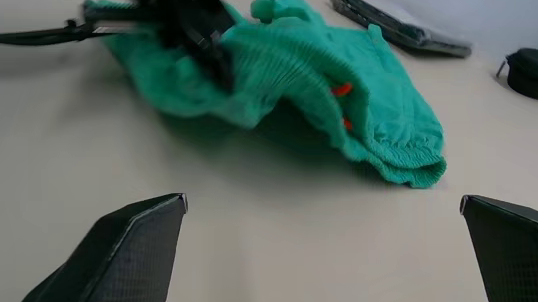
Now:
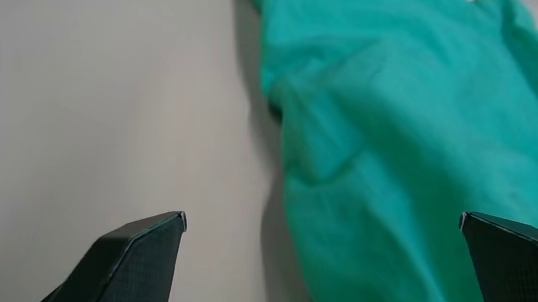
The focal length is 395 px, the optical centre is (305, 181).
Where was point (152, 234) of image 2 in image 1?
on the gripper
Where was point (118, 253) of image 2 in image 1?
on the gripper
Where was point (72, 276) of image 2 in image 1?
on the gripper
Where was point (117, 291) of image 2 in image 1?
on the gripper
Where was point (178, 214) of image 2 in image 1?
on the gripper
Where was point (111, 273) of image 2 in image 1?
on the gripper
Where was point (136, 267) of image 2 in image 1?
on the gripper
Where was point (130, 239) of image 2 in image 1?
on the gripper
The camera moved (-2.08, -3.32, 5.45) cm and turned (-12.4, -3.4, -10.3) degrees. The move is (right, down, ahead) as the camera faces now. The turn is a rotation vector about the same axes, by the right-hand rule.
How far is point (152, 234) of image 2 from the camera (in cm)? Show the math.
Match in image 1: it moves with the camera, so can't triangulate
Depth by eye ≈ 8.0 cm
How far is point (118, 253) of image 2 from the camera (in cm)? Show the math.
Match in image 1: it moves with the camera, so can't triangulate
Depth by eye ≈ 6.9 cm
